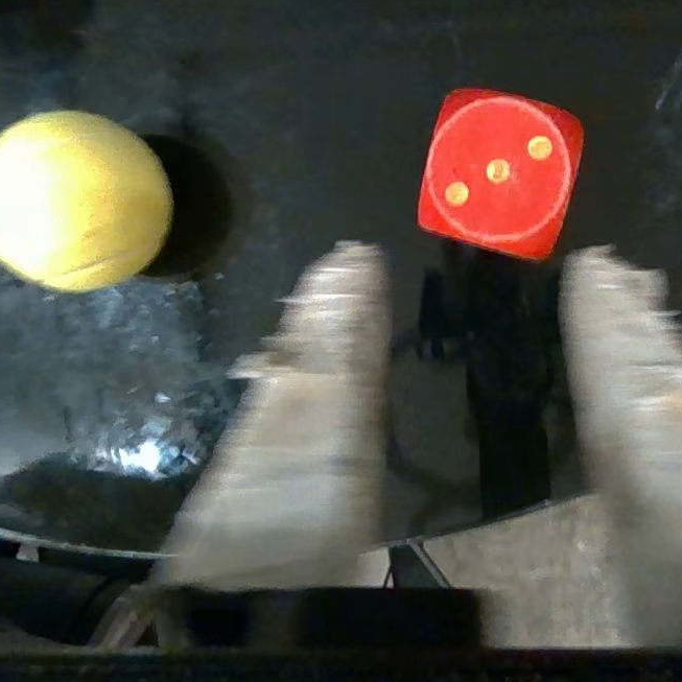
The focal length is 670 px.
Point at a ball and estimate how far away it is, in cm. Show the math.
Pixel: (72, 200)
Opposite edges: (39, 285), (105, 118)
Apparent span = √((105 − 39)² + (285 − 118)²) = 180 px
Real span ≈ 6.6 cm
Depth = focal length × real span ÷ apparent span = 670 × 6.6 ÷ 180 = 24.6 cm
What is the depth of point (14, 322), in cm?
29.9
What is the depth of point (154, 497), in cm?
29.7
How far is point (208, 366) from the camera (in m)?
0.290
